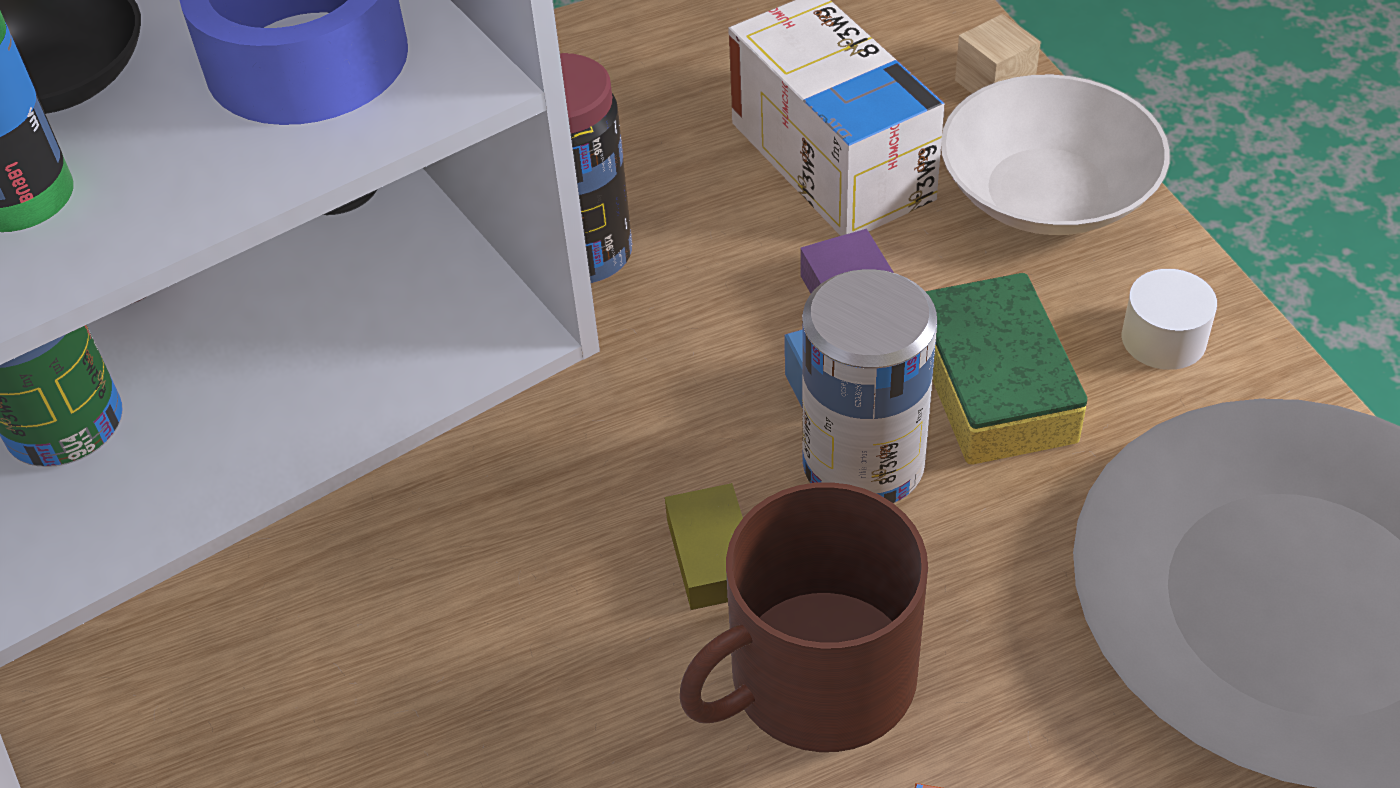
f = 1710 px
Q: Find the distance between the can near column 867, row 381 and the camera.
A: About 82.9 cm
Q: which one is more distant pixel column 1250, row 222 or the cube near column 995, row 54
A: Pixel column 1250, row 222
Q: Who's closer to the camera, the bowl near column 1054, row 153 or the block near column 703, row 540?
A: The block
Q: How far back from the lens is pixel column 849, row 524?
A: About 82.6 cm
